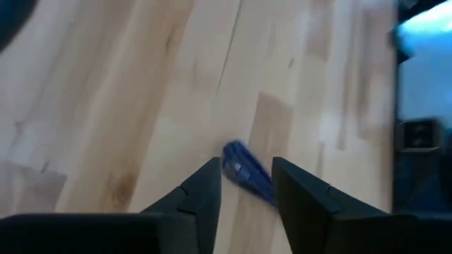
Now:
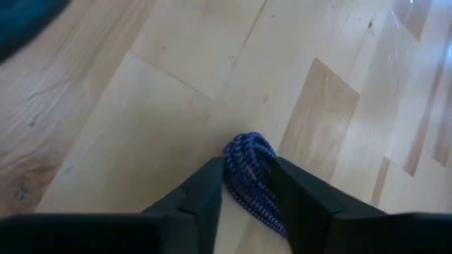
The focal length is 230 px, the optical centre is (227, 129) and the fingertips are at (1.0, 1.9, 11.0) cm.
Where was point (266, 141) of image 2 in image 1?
[240, 143]
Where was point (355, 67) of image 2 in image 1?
[287, 91]
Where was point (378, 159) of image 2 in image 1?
[315, 143]
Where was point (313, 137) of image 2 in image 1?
[269, 136]
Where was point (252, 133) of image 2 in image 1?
[236, 140]
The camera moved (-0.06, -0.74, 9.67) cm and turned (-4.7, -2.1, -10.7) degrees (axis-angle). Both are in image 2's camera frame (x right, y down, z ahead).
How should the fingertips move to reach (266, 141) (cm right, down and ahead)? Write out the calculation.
In image 1: (240, 143)
Lens distortion: small
Without the rotation = (240, 143) rotated by (4.7, 2.1, 10.7) degrees = (247, 127)
Disparity in x = 247 - 266 = -19 px
Pixels from centre = 247 - 227 = 20 px
Depth = (focal length × move right - pixels from centre × move ahead) / disparity = (230 × (-0.06) - 20 × 9.67) / (-19) = (-13.8 - 193.4) / (-19) = -207.2 / (-19) = 10.9 cm
Right of the camera = (x - centre x) × depth / focal length = (266 - 227) × 10.9 / 230 = 1.8 cm
Down from the camera = (y - centre y) × depth / focal length = (141 - 129) × 10.9 / 230 = 0.6 cm
Offset = (right, down, depth) - fingertips = (1.8, 0.6, 10.9) - (1.0, 1.9, 11.0) = (0.8, -1.3, -0.1) cm
Is that point where the fingertips would close? maybe
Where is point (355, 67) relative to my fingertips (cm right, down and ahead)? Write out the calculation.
In image 1: (287, 91)
Lens distortion: small
Without the rotation = (287, 91) rotated by (4.7, 2.1, 10.7) degrees = (305, 84)
Disparity in x = 305 - 355 = -50 px
Pixels from centre = 305 - 227 = 78 px
Depth = (focal length × move right - pixels from centre × move ahead) / disparity = (230 × (-0.06) - 78 × 9.67) / (-50) = (-13.8 - 754.26) / (-50) = -768.06 / (-50) = 15.4 cm
Right of the camera = (x - centre x) × depth / focal length = (355 - 227) × 15.4 / 230 = 8.6 cm
Down from the camera = (y - centre y) × depth / focal length = (67 - 129) × 15.4 / 230 = -4.2 cm
Offset = (right, down, depth) - fingertips = (8.6, -4.2, 15.4) - (1.0, 1.9, 11.0) = (7.6, -6.1, 4.4) cm
Is that point where the fingertips would close? no
